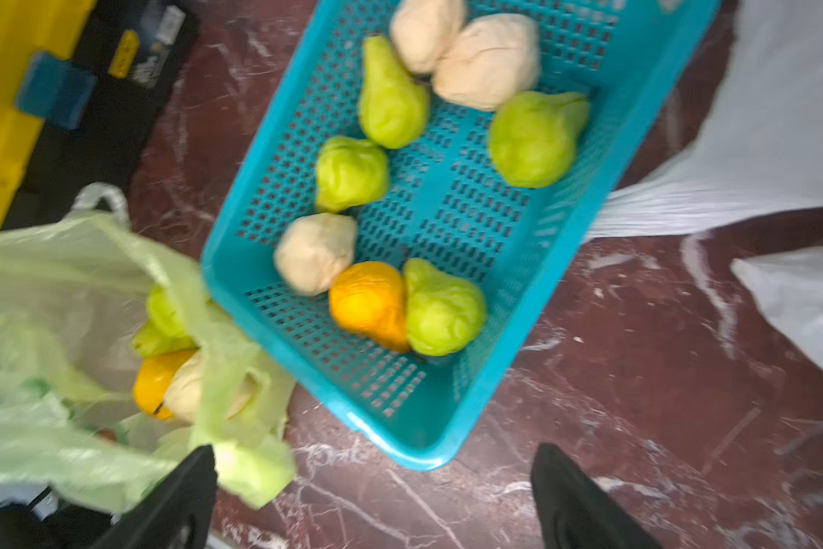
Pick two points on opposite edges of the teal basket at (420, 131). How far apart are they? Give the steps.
Actual size ≈ 26.2 cm
Edges: (293, 58), (587, 229)
Apparent size = √((587 - 293)² + (229 - 58)²) = 340 px
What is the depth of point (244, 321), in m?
0.31
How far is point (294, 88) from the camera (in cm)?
32.1
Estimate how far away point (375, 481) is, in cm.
36.6
